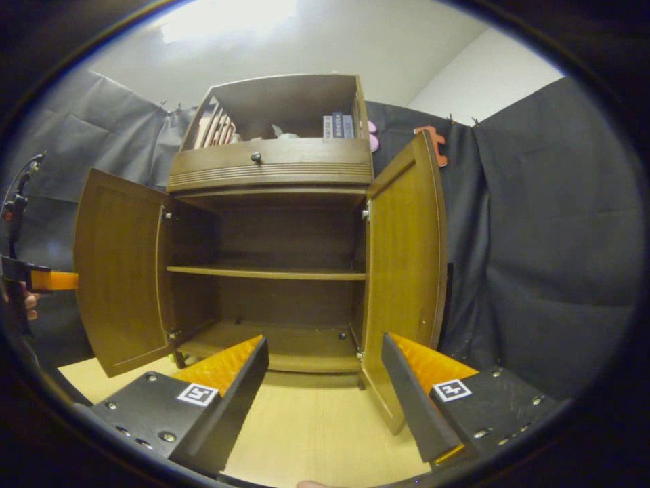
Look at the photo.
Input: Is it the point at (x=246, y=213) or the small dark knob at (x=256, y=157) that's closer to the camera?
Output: the small dark knob at (x=256, y=157)
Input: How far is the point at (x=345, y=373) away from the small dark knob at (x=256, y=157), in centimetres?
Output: approx. 71 centimetres
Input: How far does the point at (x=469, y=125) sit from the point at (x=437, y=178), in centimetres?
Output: approx. 155 centimetres
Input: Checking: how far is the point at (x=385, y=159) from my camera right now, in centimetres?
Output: approx. 96 centimetres
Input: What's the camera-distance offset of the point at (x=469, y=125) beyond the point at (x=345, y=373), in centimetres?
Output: approx. 54 centimetres
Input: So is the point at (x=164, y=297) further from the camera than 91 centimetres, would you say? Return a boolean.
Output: false
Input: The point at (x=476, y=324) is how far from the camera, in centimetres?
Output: approx. 86 centimetres
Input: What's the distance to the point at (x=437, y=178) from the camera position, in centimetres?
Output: approx. 20 centimetres
